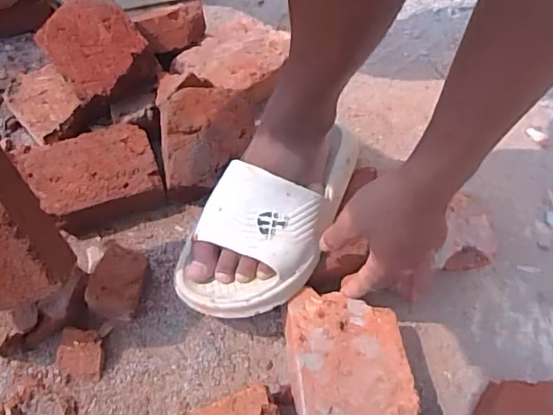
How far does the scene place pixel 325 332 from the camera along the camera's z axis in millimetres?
494

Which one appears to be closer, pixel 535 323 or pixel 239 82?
pixel 535 323

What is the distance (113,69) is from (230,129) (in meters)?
0.15

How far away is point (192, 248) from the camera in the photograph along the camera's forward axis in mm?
497

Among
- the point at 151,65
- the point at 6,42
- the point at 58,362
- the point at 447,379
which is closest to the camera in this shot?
the point at 58,362

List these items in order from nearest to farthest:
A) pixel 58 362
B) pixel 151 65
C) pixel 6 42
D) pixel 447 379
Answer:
pixel 58 362 → pixel 447 379 → pixel 151 65 → pixel 6 42

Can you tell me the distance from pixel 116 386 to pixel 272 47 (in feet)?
1.51

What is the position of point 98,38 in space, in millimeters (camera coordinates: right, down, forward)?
(-209, -198, 569)

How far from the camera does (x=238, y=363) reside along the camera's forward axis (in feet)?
1.70

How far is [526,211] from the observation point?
2.140ft

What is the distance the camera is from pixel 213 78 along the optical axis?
64.8 cm

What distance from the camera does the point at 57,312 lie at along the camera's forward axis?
0.47m

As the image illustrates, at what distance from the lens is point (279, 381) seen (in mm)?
514

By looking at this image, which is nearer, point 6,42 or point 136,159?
point 136,159

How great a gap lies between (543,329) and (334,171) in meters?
0.26

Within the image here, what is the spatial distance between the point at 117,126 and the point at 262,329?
289mm

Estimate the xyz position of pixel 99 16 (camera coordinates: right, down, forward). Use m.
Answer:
(-0.207, -0.224, 0.569)

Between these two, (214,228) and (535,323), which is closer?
(214,228)

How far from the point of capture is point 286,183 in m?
0.49

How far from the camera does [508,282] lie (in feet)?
1.96

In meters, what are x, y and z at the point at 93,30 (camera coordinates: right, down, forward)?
(-0.215, -0.207, 0.567)

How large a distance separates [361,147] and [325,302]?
0.25 metres

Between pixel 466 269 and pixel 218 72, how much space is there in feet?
1.22
